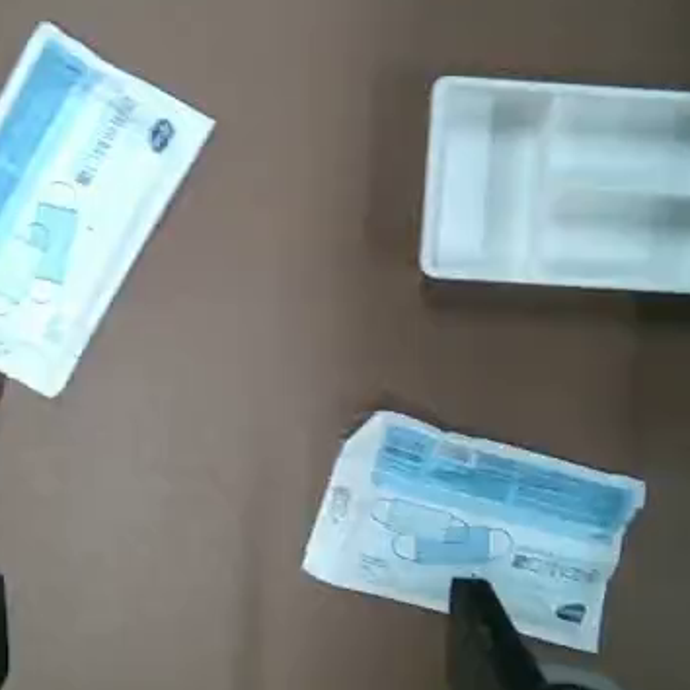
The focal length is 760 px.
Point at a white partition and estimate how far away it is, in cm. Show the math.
Location: (591, 188)
Opposite edges: (581, 288), (595, 86)
Size in pixels = sqrt((595 - 581)^2 + (288 - 86)^2) = 202 px
Actual size: about 14.9 cm
Distance = focal length * actual size / size in pixels = 760 * 14.9 / 202 = 56.1 cm
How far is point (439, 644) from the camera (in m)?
0.610
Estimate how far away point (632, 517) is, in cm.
59.9
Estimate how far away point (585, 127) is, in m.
0.575
